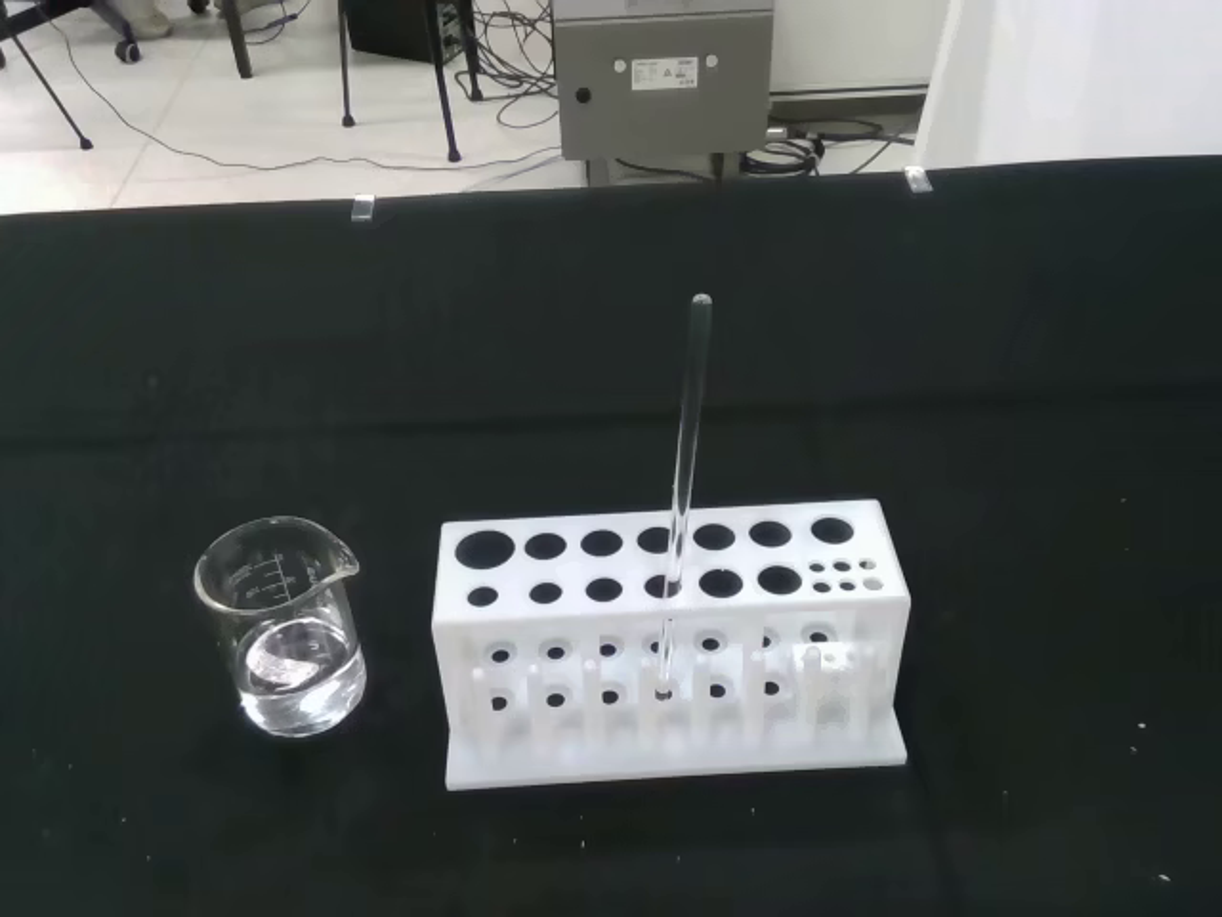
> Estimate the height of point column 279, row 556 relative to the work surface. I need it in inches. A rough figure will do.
Approximately 3 inches.
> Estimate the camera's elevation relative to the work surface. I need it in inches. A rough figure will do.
Approximately 20 inches.
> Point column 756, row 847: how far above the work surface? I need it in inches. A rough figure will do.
Approximately 0 inches.
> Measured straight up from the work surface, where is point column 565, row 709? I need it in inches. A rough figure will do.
Approximately 1 inch.
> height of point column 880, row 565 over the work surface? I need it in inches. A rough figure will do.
Approximately 4 inches.
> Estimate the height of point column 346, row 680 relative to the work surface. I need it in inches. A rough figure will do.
Approximately 1 inch.
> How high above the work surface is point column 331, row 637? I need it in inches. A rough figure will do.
Approximately 2 inches.
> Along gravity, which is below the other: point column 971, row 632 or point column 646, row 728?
Point column 971, row 632.
